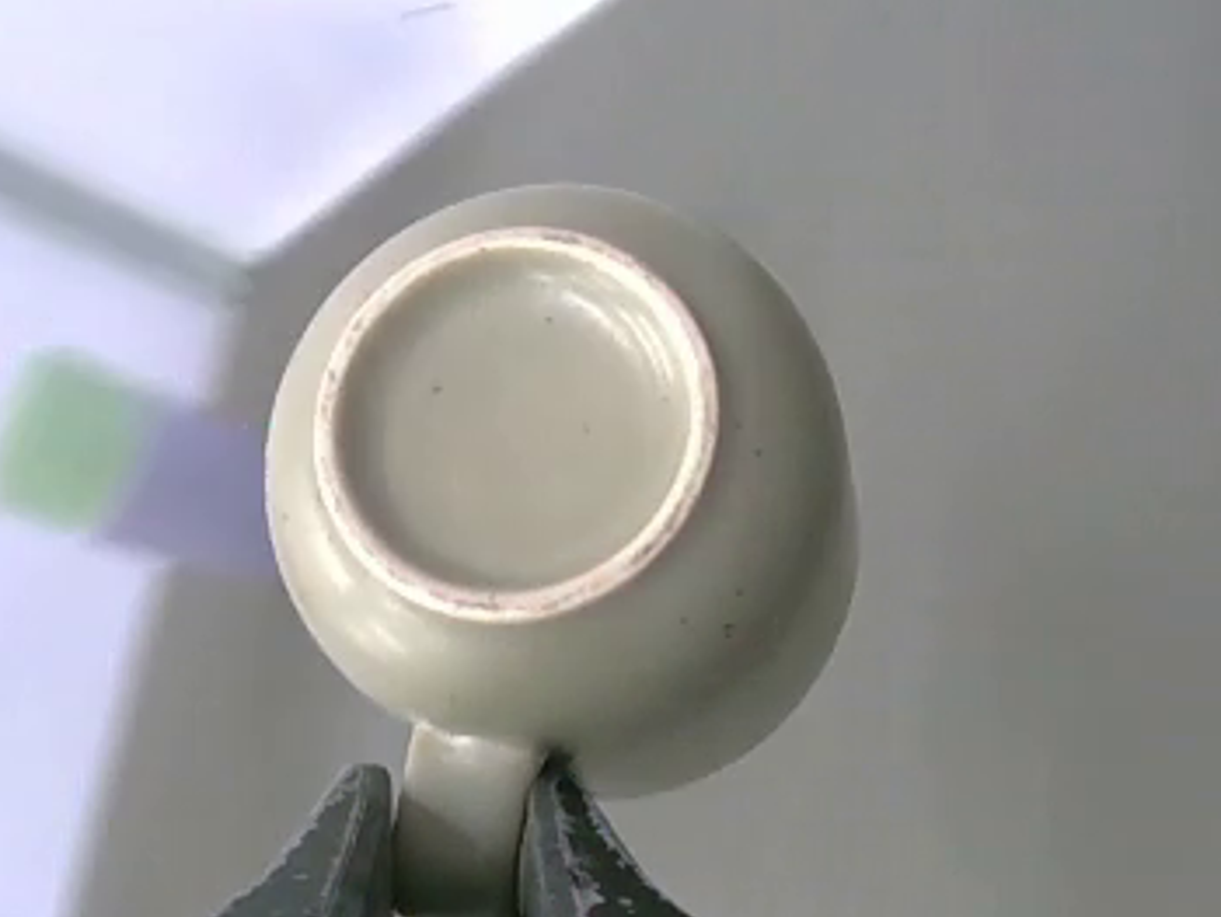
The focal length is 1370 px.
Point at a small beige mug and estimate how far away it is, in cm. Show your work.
Position in the image: (563, 500)
Edges: (461, 204), (665, 790)
Size in the image = √((665 − 461)² + (790 − 204)²) = 620 px
True size ≈ 6.6 cm
Distance from the camera = focal length × true size / size in the image = 1370 × 6.6 / 620 = 14.6 cm
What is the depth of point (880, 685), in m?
0.356
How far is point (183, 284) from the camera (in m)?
0.958
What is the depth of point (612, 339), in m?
0.136
